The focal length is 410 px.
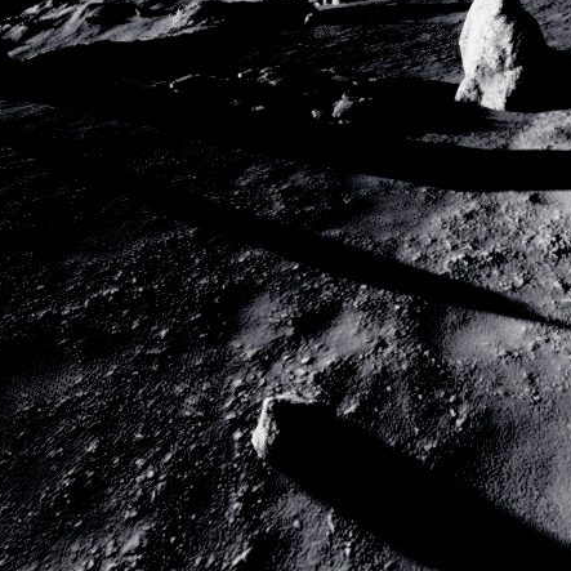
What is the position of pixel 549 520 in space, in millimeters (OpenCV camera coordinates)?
(1652, 1469, 2714)

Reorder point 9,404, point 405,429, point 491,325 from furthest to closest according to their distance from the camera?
1. point 491,325
2. point 9,404
3. point 405,429

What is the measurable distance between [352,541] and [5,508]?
2.43 meters

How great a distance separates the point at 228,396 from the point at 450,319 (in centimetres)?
234

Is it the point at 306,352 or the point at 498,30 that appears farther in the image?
the point at 498,30

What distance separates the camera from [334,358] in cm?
395

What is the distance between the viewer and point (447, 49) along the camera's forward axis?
15.8 meters

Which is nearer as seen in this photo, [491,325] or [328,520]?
[328,520]

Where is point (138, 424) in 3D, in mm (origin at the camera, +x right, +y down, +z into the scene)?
(-1244, 1167, 3464)

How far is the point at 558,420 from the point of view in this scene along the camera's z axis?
10.6 feet

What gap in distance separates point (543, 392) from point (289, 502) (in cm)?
222

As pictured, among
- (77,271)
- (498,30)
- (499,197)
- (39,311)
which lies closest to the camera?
(39,311)

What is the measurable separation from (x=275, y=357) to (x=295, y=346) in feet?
0.82

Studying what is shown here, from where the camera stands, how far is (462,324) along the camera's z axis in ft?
13.7

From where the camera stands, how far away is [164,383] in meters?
3.81

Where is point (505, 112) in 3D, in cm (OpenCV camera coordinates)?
(508, -401, 964)

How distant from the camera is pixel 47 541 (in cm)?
276

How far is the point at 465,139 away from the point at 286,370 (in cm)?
705

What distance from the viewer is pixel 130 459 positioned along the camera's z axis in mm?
3221

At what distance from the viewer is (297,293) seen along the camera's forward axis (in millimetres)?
4831

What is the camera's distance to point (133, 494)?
3.01m

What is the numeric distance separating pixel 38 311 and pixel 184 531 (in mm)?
3097
